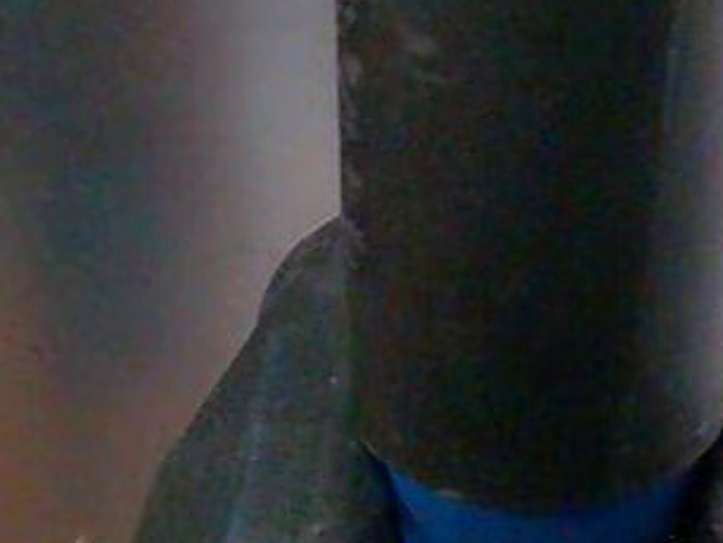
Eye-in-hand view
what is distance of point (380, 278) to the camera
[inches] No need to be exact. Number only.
2

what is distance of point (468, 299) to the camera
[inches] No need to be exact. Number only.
2

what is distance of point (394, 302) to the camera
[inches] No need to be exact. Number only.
2

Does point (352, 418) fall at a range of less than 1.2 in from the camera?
no

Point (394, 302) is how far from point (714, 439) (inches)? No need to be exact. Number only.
1

